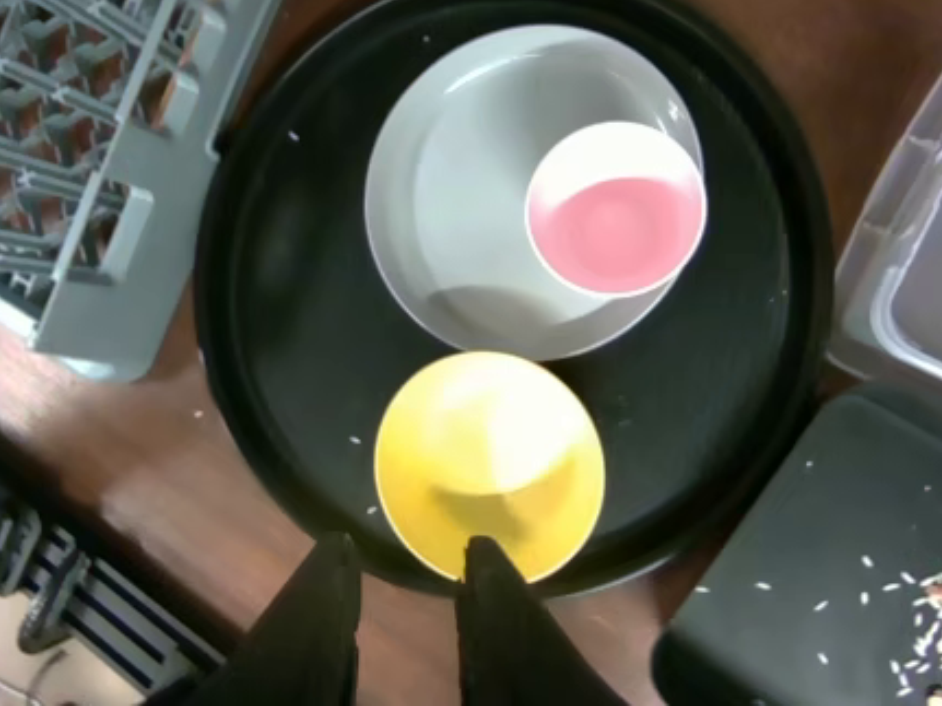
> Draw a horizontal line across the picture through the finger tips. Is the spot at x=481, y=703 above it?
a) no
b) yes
a
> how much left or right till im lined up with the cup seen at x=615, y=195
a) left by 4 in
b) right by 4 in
b
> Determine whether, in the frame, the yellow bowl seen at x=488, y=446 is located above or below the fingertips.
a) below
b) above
b
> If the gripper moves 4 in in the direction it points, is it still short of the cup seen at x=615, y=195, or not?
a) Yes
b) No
a
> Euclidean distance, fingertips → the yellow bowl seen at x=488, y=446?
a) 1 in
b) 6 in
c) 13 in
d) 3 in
c
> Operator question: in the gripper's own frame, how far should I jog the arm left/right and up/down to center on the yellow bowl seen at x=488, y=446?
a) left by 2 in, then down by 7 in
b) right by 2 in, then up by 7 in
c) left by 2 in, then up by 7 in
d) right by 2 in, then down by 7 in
d
